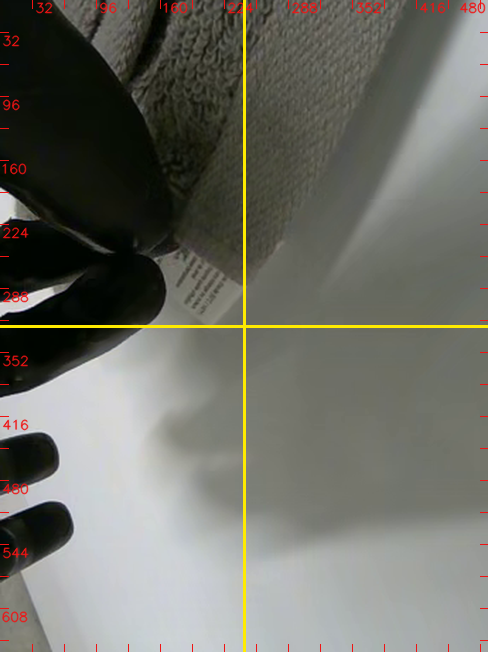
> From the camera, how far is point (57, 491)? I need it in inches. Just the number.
14.1
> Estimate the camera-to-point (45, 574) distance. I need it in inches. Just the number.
18.0
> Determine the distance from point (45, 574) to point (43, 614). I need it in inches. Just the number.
3.5
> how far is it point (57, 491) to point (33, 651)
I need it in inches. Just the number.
10.5
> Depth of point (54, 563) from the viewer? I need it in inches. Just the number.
16.6
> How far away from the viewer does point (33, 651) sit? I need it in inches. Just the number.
20.6
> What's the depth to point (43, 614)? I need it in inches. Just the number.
20.3
